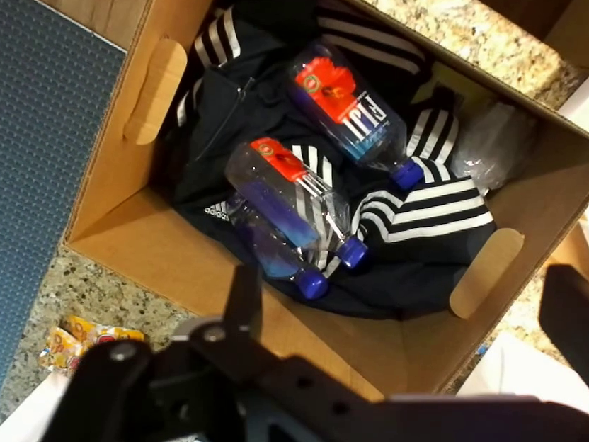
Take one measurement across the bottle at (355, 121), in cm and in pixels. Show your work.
Real size ≈ 6.3 cm
Edges: (336, 141), (380, 97)
Apparent size = √((380 − 336)² + (141 − 97)²) = 62 px
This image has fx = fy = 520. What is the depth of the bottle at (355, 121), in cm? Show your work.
Distance from the camera = focal length × real size / apparent size = 520 × 6.3 / 62 = 52.8 cm
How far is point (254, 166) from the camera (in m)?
0.548
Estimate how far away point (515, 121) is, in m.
0.560
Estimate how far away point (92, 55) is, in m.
1.512
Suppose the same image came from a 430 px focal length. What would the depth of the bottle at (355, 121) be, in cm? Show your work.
Distance from the camera = focal length × real size / apparent size = 430 × 6.3 / 62 = 43.7 cm
